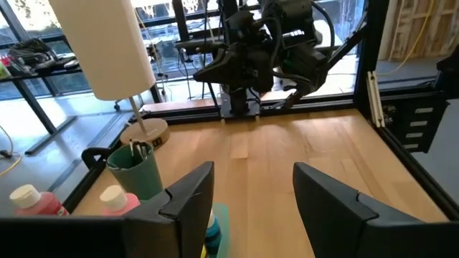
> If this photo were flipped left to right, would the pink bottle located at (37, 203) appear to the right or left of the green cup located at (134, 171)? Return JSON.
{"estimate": "right"}
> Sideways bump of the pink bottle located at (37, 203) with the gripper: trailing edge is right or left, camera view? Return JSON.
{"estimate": "right"}
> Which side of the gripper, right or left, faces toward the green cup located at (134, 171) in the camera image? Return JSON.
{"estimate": "left"}
